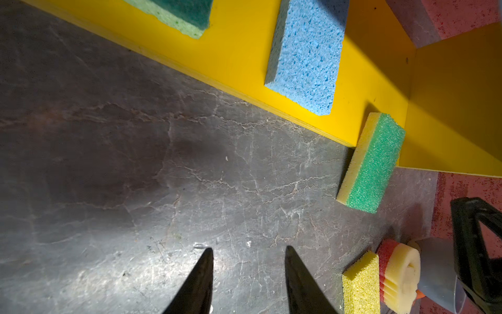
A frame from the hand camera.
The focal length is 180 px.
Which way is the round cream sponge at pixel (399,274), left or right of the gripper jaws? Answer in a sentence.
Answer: The lateral correction needed for the round cream sponge at pixel (399,274) is to the right.
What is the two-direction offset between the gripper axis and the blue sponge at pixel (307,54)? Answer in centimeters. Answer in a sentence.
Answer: To line the gripper up with the blue sponge at pixel (307,54) in its own frame, it should move 5.4 cm to the right and 9.2 cm up.
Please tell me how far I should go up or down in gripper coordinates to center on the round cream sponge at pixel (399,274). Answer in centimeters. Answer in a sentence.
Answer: The up/down offset of the round cream sponge at pixel (399,274) from the tool axis, in the gripper frame, is 18.7 cm down.
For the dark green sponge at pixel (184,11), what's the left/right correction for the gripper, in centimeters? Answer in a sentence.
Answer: Measured left/right from the fingertips, the dark green sponge at pixel (184,11) sits 3.5 cm to the left.
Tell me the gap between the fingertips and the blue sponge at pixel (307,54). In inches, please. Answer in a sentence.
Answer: Distance from the claw tips to the blue sponge at pixel (307,54) is estimated at 6.2 in.
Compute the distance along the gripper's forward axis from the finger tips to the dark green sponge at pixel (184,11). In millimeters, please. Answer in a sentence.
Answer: Along the gripper's pointing direction, the dark green sponge at pixel (184,11) lies ahead of the fingertips by 62 mm.
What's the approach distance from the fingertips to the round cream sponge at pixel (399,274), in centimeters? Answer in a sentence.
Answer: Along where the gripper points, the separation between its tips and the round cream sponge at pixel (399,274) is 10.2 cm.
